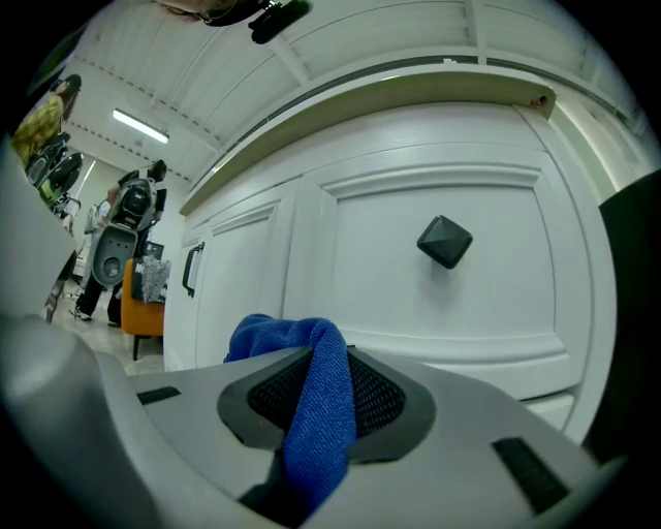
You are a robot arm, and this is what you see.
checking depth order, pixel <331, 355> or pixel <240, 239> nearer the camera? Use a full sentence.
Of pixel <331, 355> and pixel <240, 239>, the camera is closer to pixel <331, 355>.
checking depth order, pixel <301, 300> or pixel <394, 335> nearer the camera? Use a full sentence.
Of pixel <301, 300> and pixel <394, 335>, the camera is closer to pixel <394, 335>.
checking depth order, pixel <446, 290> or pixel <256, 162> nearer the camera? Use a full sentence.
Of pixel <446, 290> and pixel <256, 162>, the camera is closer to pixel <446, 290>.
